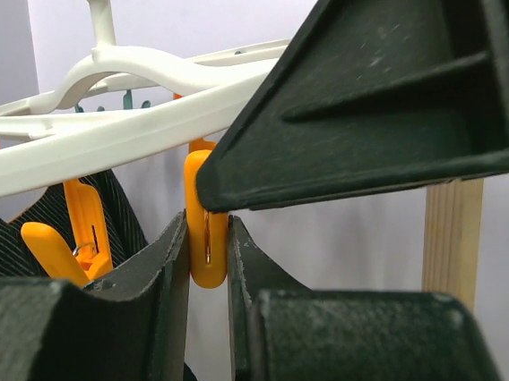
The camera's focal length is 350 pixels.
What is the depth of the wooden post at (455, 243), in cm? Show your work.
True size ≈ 4.1 cm
Opposite edges: (424, 241), (477, 245)
Size in the image = √((477 − 424)² + (245 − 241)²) = 53 px
Distance from the camera = focal length × true size ÷ size in the image = 350 × 4.1 ÷ 53 = 27.1 cm
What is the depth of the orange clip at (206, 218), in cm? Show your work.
True size ≈ 1.5 cm
Opposite edges: (186, 220), (227, 217)
Size in the image = √((227 − 186)² + (220 − 217)²) = 41 px
Distance from the camera = focal length × true size ÷ size in the image = 350 × 1.5 ÷ 41 = 12.8 cm
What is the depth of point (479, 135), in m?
0.079
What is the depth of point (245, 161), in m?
0.097
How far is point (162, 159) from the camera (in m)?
0.492
